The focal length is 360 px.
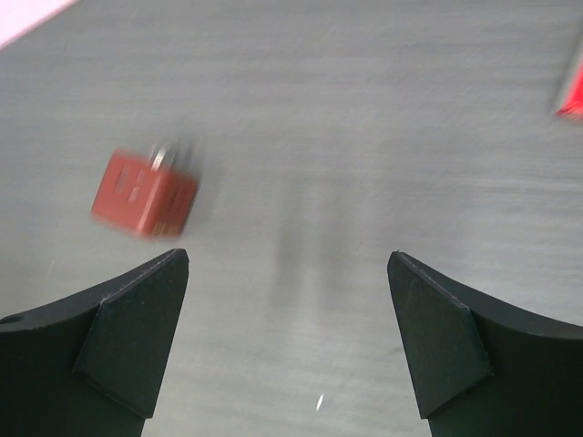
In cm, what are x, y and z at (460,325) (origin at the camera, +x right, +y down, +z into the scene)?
(4.1, 2.6, 8.7)

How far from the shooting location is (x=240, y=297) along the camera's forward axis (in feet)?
1.009

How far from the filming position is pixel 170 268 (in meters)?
0.130

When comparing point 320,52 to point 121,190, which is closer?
point 121,190

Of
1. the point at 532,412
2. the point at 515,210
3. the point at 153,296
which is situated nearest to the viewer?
the point at 532,412

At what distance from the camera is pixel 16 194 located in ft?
1.190

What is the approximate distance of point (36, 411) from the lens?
6.7cm

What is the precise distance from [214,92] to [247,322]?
0.212m

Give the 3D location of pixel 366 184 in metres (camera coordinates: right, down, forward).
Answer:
(0.061, -0.028, 0.297)

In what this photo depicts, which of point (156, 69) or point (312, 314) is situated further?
point (156, 69)

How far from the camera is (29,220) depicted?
0.357 meters

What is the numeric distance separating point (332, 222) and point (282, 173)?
0.061m

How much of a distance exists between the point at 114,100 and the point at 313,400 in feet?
1.099

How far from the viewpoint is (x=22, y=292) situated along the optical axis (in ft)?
1.147

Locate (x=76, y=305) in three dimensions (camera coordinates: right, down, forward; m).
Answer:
(-0.052, 0.021, 0.086)

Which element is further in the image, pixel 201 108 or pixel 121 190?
pixel 201 108

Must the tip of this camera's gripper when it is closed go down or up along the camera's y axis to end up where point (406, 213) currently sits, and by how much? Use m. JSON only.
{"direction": "up", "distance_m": 0.022}

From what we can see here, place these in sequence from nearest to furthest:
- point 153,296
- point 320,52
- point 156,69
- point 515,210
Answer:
point 153,296, point 515,210, point 320,52, point 156,69

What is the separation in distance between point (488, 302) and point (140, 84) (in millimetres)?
361

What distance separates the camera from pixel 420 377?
114 millimetres

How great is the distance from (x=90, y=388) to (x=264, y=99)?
0.930ft

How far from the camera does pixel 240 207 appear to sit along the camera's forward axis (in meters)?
0.316

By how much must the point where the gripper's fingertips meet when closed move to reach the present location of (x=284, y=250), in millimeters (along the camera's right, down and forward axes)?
(-4, 10, 155)

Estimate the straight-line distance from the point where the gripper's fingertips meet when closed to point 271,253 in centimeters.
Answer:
15.8

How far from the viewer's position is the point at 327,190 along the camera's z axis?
0.993 ft

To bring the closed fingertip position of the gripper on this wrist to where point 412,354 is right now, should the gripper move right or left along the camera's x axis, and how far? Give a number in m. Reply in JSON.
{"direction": "right", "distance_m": 0.044}

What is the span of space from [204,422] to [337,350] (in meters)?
0.131
